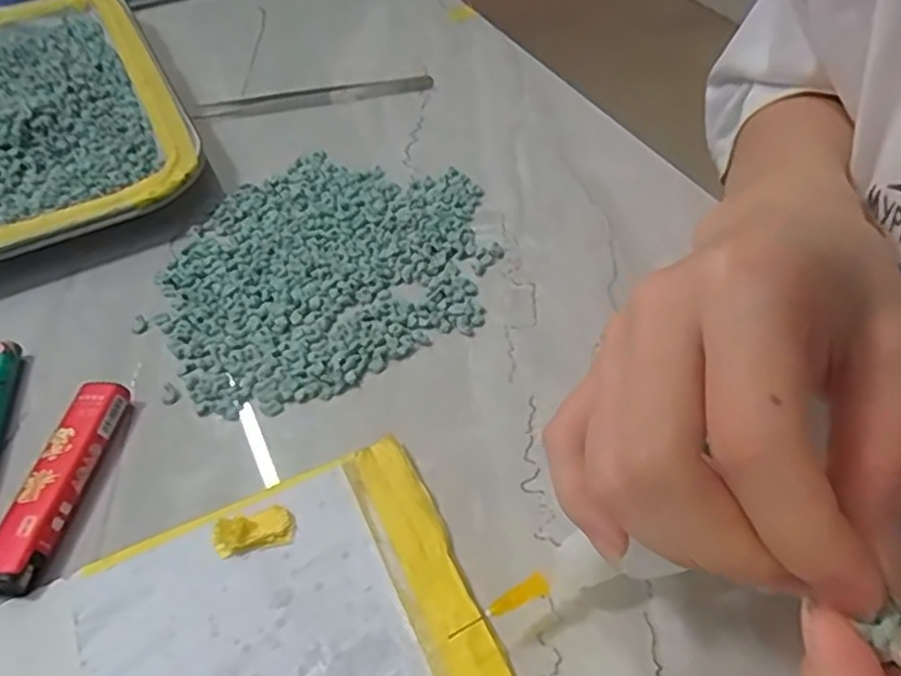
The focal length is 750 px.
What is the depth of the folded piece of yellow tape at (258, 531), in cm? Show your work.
Edges: (212, 541), (294, 520)
Real size ≈ 2.7 cm
Size in the image = √((294 - 212)² + (541 - 520)²) = 85 px
Distance from the camera = focal length · real size / size in the image = 750 · 2.7 / 85 = 23.8 cm
